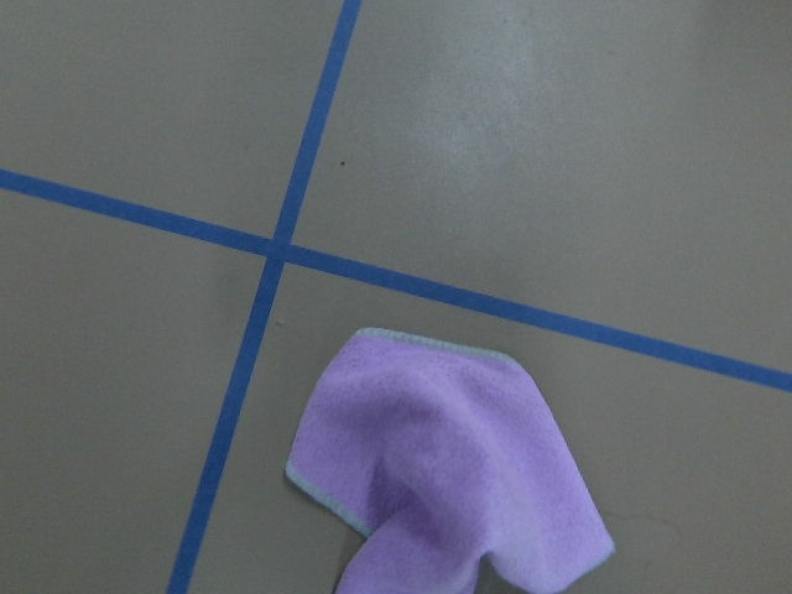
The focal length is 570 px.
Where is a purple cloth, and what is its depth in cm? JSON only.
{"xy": [430, 442], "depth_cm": 24.4}
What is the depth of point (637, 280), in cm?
32.3
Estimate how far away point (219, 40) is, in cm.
32.5
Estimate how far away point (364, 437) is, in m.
0.29
